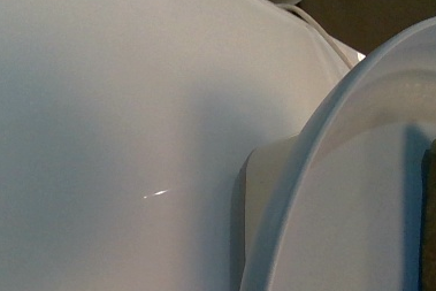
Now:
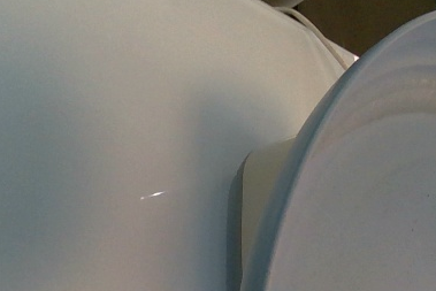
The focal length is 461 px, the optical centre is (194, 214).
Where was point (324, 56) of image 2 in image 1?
[328, 54]
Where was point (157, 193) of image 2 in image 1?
[160, 192]
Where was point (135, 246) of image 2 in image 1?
[138, 245]
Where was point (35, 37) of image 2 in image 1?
[36, 36]
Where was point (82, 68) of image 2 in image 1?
[84, 67]
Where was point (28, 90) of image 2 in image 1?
[30, 89]
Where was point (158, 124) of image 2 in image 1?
[161, 123]
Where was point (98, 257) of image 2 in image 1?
[102, 256]
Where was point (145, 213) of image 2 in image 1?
[149, 212]
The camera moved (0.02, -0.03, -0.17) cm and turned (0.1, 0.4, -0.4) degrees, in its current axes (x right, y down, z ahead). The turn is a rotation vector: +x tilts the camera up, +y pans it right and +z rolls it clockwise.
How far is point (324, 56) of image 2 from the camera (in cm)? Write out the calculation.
In image 1: (328, 54)
Lens distortion: small
Corrected for the turn = (328, 54) rotated by (-0.1, -0.4, 0.4) degrees = (326, 56)
Parallax in x = 326 - 324 = 2 px, too small to triangulate
Estimated depth ~ 66.1 cm
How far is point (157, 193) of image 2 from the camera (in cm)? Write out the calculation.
In image 1: (160, 192)
Lens distortion: small
Corrected for the turn = (160, 192) rotated by (-0.1, -0.4, 0.4) degrees = (157, 193)
Parallax in x = 157 - 157 = 0 px, too small to triangulate
Estimated depth ~ 43.8 cm
